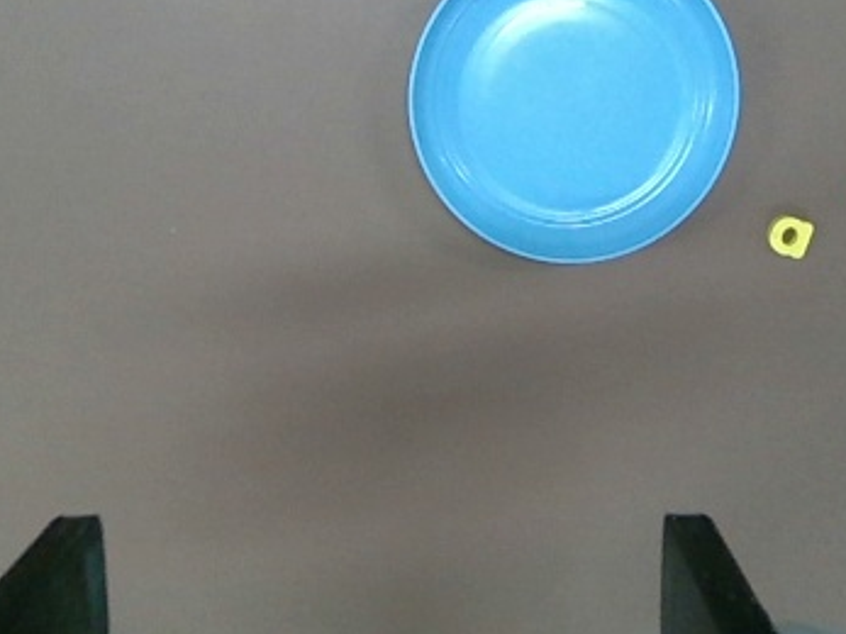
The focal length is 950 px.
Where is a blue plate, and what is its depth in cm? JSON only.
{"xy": [576, 84], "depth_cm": 57.8}
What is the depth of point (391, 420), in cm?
61.9
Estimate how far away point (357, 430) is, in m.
0.62
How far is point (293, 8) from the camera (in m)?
0.58
